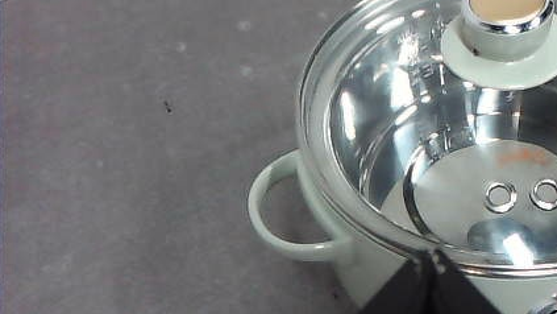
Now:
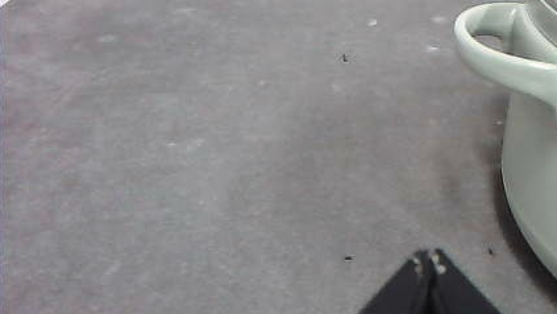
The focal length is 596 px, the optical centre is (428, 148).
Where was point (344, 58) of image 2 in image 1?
[167, 108]
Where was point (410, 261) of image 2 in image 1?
on the gripper
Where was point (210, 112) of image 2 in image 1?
[65, 218]
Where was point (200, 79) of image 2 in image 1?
[41, 178]
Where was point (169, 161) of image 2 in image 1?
[51, 288]
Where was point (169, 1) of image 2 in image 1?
out of view
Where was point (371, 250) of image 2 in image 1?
out of view
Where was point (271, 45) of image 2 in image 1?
[93, 109]
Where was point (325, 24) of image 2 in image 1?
[136, 62]
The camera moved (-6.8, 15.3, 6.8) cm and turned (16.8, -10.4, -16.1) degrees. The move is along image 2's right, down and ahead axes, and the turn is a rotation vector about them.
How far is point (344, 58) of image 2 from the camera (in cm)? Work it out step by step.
Match in image 1: (167, 108)
Lens distortion: small
With the camera's turn undone = (167, 108) rotated by (-16.8, 10.4, 16.1) degrees = (282, 227)
Parallax in y = 227 - 58 = 169 px
Pixels from centre = 227 - 148 = 79 px
Depth = (focal length * move down - pixels from centre * move ahead) / parallax = (596 * 15.3 - 79 * 6.8) / 169 = (9118.8 - 537.2) / 169 = 8581.6 / 169 = 50.8 cm
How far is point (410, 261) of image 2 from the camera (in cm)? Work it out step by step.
Match in image 1: it moves with the camera, so can't triangulate
Depth ~ 12.1 cm
